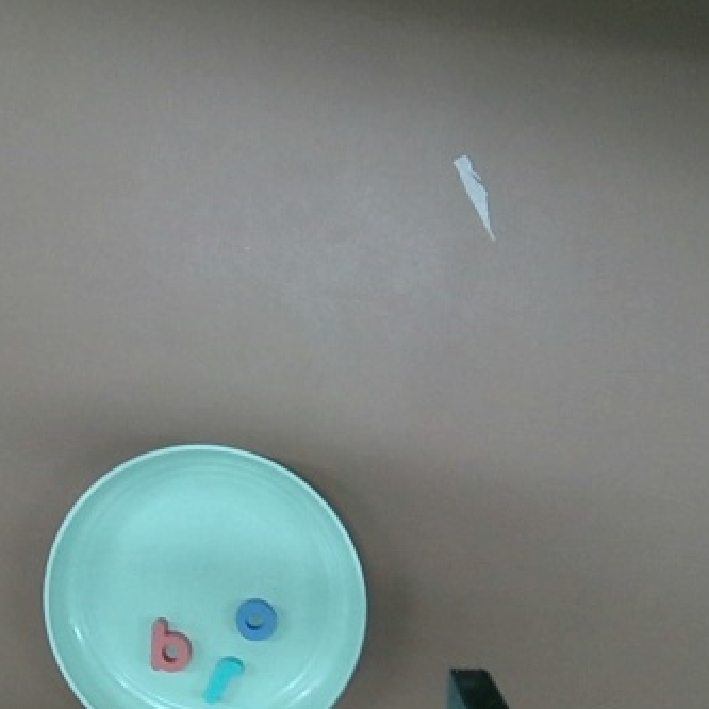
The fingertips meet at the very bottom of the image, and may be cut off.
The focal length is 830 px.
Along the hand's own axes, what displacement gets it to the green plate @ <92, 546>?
96 mm left, 78 mm down and 356 mm forward
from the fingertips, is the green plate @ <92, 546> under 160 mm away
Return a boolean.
False
